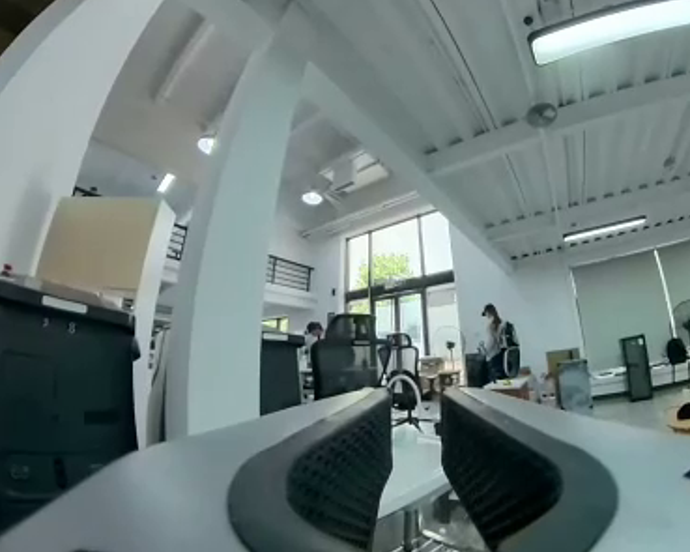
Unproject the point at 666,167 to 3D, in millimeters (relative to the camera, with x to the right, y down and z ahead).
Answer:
(3637, -1246, 1798)

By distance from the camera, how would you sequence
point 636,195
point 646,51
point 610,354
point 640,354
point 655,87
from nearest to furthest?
point 646,51
point 655,87
point 636,195
point 640,354
point 610,354

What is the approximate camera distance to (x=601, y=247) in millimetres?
3946

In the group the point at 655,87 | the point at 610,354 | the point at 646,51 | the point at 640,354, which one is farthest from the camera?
the point at 610,354

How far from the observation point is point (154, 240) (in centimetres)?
187.7

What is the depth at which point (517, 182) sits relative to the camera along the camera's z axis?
2.57m

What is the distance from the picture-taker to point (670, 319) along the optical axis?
2979 millimetres

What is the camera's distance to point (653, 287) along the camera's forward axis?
3275 millimetres

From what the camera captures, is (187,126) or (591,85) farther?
(187,126)

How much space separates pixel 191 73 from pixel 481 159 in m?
6.27

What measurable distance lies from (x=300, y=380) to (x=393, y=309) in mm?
5621

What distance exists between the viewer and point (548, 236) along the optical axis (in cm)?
392.3

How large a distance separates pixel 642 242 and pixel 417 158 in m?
5.04

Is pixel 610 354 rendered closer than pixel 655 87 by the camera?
No

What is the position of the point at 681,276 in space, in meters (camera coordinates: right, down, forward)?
(6.050, 0.138, 2.916)

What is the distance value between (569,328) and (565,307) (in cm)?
40.2

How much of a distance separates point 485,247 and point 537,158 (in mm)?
1835

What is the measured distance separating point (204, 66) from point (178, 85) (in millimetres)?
845

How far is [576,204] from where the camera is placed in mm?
2899

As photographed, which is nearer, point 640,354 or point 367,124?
point 367,124

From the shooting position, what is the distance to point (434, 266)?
6.37 meters

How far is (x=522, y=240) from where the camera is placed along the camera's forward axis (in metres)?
4.16

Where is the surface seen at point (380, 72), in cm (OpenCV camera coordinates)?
(17.3, -133.0, 158.8)
